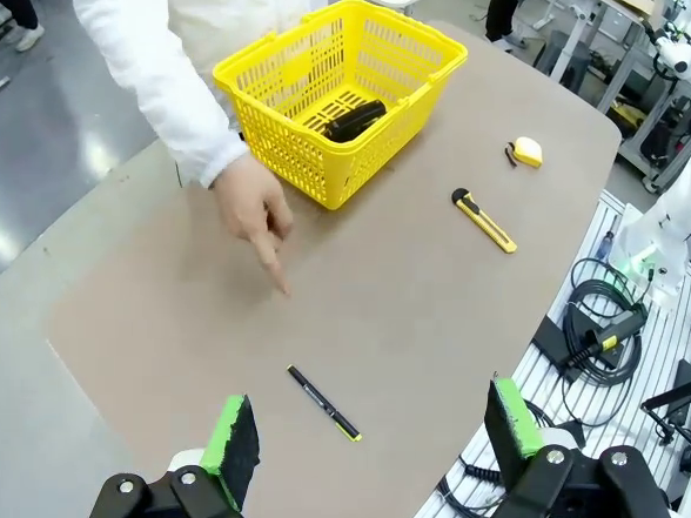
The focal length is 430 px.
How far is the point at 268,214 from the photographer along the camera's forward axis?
515 millimetres

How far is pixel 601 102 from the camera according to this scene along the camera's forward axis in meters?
1.974

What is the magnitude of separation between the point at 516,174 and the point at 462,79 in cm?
28.7

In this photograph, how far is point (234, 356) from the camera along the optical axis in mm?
554

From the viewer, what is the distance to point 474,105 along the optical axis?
0.848 m

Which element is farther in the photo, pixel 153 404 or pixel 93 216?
pixel 93 216

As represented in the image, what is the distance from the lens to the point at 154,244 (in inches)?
24.61

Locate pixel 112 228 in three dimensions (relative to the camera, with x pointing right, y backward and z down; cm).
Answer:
(-101.8, -166.7, -13.8)

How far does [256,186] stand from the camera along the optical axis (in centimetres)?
48.1

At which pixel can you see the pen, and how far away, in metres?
(323,404), 0.526 metres

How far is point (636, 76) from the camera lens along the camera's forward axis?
7.338ft

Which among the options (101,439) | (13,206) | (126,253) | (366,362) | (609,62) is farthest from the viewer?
(609,62)

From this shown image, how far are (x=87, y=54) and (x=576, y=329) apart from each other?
122.05 inches

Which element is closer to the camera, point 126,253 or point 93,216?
point 126,253

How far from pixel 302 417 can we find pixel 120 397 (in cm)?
25.6

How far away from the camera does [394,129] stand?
61.0cm

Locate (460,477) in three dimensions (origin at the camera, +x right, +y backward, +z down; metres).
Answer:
(0.191, -0.621, 0.359)

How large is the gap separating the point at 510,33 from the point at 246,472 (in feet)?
10.442
